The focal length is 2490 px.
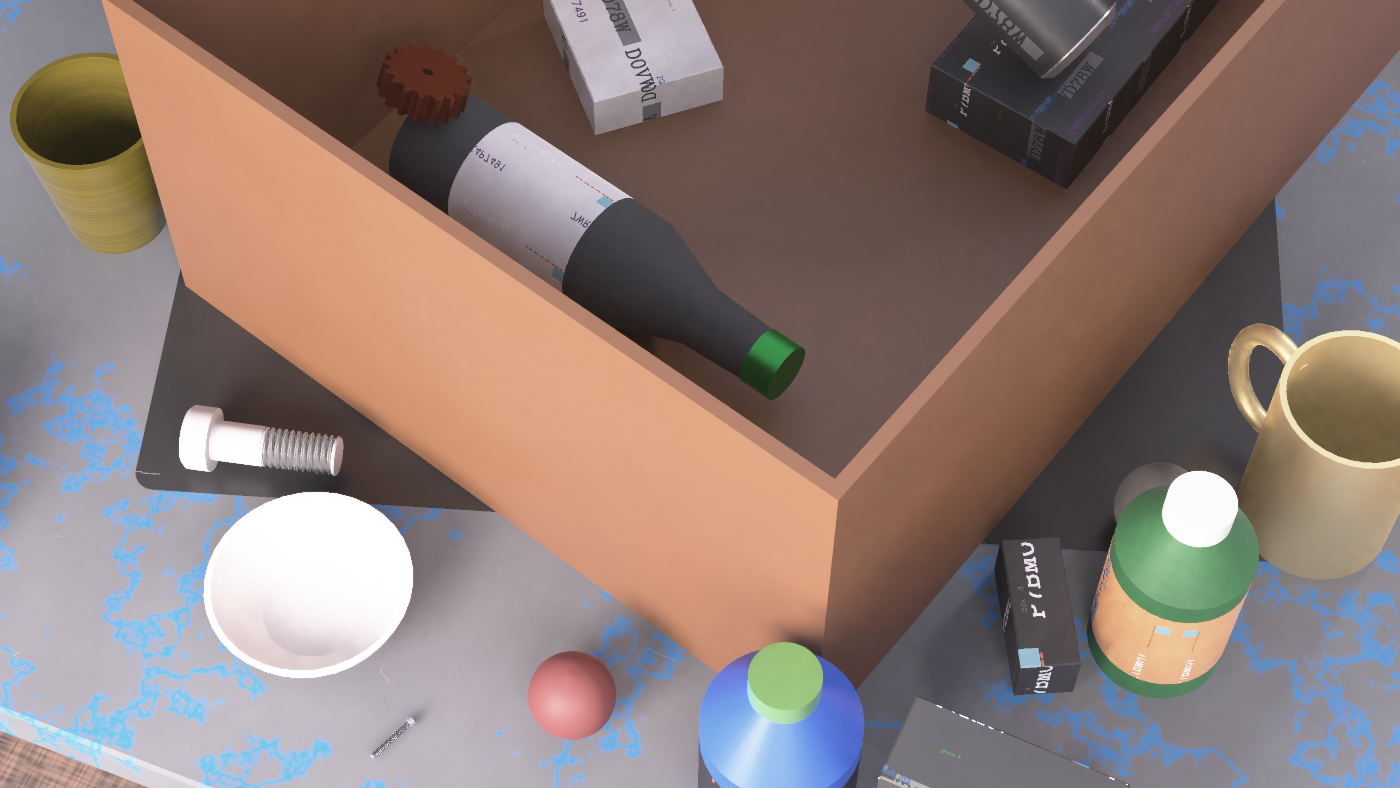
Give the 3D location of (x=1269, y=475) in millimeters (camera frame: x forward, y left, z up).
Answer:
(1142, -261, -37)

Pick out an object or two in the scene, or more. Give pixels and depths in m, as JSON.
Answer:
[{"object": "bolt", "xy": [253, 445], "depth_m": 1.186}, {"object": "bowl", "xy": [308, 584], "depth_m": 1.170}]

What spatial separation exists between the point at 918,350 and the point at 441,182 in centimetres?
25.2

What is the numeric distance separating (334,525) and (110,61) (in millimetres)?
264

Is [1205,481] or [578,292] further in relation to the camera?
[578,292]

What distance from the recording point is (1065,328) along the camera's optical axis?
3.569 feet

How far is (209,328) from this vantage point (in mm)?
1251

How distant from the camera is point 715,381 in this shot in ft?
4.043

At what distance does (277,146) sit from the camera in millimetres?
1065

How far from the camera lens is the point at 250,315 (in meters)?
1.232

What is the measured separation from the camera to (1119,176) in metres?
1.030

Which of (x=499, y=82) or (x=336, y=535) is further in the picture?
(x=499, y=82)

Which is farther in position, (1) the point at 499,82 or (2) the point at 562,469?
(1) the point at 499,82

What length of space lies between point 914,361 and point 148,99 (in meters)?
0.391

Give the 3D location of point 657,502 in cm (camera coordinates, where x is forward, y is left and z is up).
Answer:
(106.1, 1.8, -4.6)

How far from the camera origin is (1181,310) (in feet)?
4.135

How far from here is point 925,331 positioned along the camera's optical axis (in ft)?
4.098

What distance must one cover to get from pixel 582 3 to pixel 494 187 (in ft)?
0.491
